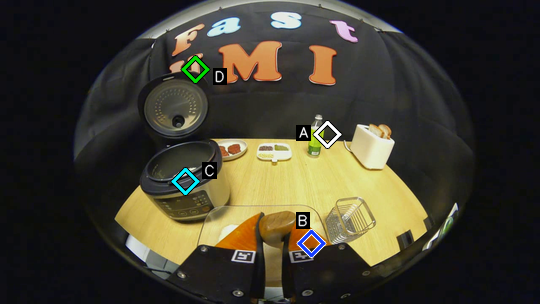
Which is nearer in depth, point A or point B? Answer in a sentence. Weighing point A against point B for camera distance, the nearer is point B.
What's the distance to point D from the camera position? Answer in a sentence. Relative to the camera, point D sits at a depth of 602 millimeters.
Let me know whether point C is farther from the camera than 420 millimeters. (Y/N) N
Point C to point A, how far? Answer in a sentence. Going straight from point C to point A covers 824 millimeters.
